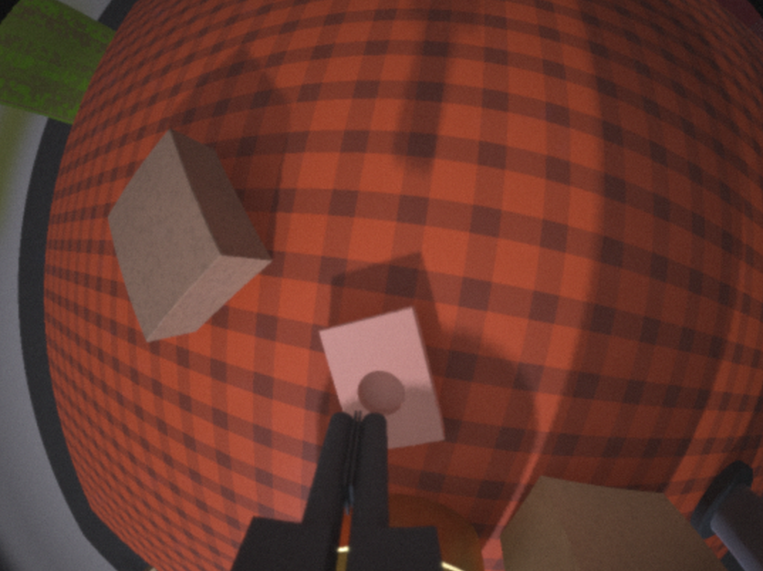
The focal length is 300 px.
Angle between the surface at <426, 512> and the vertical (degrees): 5 degrees
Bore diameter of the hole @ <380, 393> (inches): 1 in
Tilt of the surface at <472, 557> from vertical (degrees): 3 degrees
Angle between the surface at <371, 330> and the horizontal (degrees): 0 degrees
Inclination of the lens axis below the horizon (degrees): 79 degrees
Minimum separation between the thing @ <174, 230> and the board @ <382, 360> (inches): 2 in
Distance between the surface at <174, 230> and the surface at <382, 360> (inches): 5 in
